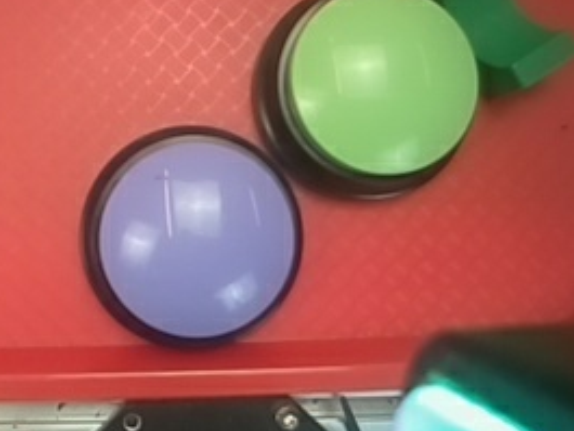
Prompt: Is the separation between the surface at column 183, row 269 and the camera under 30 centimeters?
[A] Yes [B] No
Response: A

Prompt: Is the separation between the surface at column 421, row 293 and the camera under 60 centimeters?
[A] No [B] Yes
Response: B

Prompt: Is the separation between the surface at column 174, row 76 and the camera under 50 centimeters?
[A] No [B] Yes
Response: B

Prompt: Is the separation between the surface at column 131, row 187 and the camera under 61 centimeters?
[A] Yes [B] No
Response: A

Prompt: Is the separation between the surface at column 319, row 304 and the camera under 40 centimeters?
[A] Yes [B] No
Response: A

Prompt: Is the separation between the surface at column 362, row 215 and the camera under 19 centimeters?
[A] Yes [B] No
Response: B

